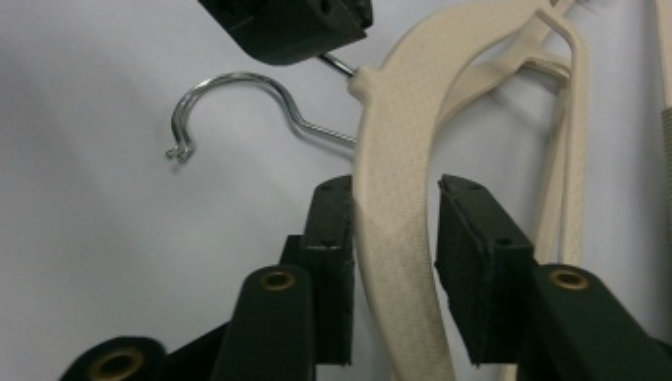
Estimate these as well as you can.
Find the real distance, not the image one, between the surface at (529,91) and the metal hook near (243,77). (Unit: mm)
126 mm.

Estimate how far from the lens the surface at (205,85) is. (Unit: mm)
188 mm.

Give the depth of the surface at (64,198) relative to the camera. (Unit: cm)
16.2 cm.

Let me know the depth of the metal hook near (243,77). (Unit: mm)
189 mm.

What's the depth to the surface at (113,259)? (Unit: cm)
14.9 cm.

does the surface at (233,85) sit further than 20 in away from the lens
No.

